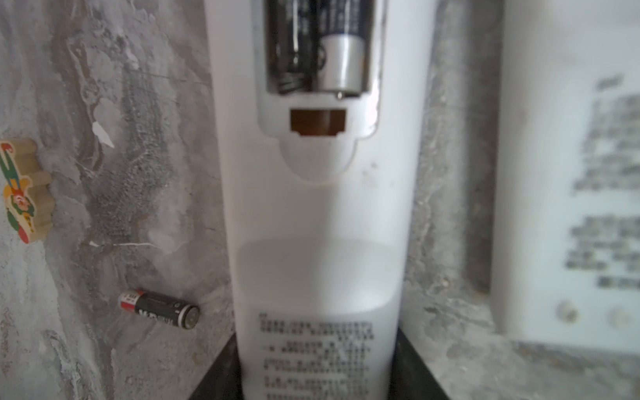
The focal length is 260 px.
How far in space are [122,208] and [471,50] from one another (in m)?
0.148

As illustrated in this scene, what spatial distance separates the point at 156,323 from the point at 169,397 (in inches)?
2.22

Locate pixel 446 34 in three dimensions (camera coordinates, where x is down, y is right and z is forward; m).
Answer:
(-0.038, 0.031, 0.064)

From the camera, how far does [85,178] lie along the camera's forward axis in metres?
0.125

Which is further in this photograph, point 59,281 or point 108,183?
point 59,281

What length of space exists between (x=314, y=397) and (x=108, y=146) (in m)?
0.124

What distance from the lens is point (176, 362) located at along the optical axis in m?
0.149

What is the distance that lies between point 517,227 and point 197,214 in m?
0.107

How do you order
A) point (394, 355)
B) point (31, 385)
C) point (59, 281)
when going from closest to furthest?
point (394, 355) → point (59, 281) → point (31, 385)

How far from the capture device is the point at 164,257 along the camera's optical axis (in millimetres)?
124

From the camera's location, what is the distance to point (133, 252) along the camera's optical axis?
131 millimetres

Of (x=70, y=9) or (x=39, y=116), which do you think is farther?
(x=39, y=116)

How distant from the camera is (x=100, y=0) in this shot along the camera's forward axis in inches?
3.62

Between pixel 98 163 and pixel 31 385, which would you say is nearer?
pixel 98 163

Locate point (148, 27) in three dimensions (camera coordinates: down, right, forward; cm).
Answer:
(-5.6, -6.0, 8.9)

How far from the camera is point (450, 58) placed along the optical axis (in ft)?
0.214

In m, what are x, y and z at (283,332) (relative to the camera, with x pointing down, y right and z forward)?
(0.032, -0.010, 0.069)

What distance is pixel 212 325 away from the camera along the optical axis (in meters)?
0.128

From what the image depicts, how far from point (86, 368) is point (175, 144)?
199mm

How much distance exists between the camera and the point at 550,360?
8.2 centimetres

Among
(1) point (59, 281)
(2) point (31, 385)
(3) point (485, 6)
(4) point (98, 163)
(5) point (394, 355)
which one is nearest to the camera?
(3) point (485, 6)

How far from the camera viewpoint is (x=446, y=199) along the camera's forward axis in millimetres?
76
